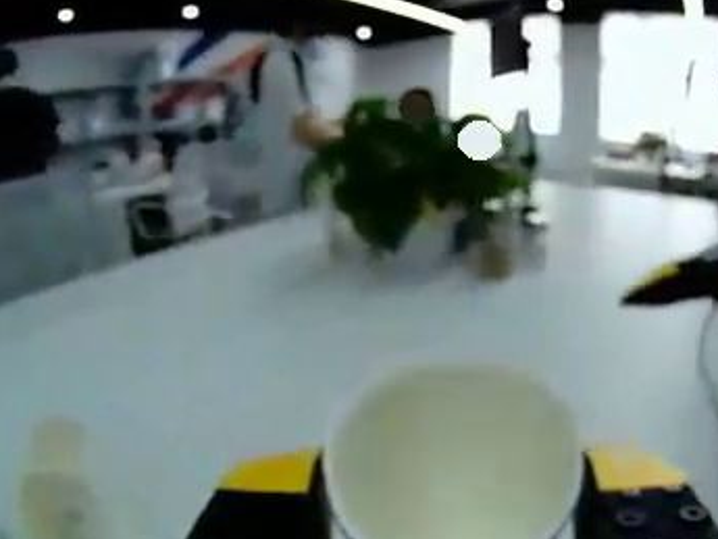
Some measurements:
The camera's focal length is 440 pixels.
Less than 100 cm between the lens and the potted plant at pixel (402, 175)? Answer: yep
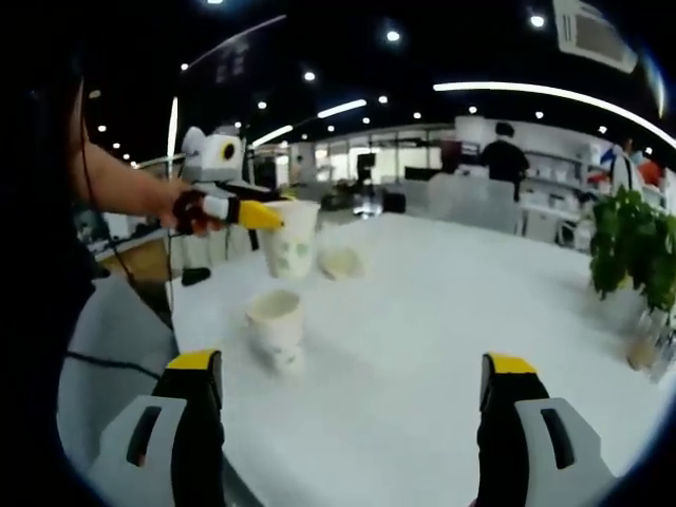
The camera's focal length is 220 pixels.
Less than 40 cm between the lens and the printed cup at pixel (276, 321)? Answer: yep
